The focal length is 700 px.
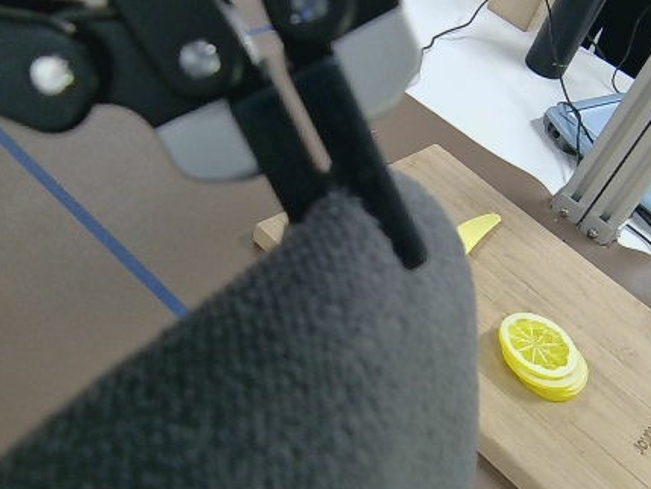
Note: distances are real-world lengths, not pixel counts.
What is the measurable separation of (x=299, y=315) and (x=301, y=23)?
0.045m

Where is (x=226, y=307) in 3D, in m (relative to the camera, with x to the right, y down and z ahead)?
(-0.015, 0.010, 0.109)

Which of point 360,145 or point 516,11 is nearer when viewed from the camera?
point 360,145

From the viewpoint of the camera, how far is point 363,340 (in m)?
0.117

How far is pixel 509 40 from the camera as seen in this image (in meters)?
1.240

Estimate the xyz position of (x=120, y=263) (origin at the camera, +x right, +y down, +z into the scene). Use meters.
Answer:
(-0.139, 0.013, 0.484)

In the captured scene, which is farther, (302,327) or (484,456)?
(484,456)

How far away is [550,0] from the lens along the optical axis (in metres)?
1.227

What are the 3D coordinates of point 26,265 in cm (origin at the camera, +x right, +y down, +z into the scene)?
(-19.2, 1.4, 46.2)

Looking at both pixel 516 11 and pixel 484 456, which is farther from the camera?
pixel 516 11

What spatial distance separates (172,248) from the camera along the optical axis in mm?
507

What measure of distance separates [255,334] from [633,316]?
53.8 centimetres

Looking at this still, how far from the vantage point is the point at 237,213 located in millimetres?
552

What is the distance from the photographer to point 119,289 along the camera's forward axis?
0.467 m

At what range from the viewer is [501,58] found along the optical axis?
1171mm

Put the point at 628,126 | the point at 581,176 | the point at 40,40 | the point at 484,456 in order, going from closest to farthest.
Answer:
the point at 40,40 → the point at 484,456 → the point at 628,126 → the point at 581,176

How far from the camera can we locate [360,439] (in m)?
0.113

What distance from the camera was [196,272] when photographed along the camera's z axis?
496 millimetres

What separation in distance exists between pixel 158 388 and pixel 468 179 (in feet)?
1.905

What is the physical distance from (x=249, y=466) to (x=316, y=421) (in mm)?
14

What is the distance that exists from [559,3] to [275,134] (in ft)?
3.709

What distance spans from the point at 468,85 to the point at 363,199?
3.259 ft

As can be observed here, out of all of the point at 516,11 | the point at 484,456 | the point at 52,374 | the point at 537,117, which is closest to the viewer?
the point at 52,374
